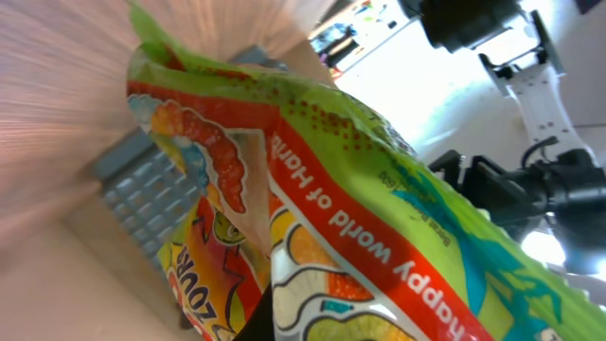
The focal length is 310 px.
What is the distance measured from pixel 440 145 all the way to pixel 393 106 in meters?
0.632

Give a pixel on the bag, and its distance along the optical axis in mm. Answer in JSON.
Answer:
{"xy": [312, 189], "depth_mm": 71}

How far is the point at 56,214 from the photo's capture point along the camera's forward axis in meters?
0.628

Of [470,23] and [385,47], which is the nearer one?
[470,23]

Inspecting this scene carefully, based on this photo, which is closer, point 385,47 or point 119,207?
point 119,207

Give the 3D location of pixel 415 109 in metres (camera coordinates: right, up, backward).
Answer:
(1.082, 0.564, -2.883)

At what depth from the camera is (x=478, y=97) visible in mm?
2867

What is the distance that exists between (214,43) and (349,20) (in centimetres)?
209.3

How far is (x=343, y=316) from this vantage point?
0.062 m

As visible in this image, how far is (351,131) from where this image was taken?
2.89 inches

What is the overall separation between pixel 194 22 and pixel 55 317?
650 mm

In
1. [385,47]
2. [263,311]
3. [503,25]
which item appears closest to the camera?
[263,311]

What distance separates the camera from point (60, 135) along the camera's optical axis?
0.262 metres

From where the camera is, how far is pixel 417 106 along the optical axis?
287.3 centimetres

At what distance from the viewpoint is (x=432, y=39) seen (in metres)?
0.316

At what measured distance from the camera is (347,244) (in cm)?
6.6

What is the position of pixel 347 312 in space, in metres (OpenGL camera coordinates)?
(0.009, -0.029, -0.062)

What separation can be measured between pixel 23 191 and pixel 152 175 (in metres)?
0.141
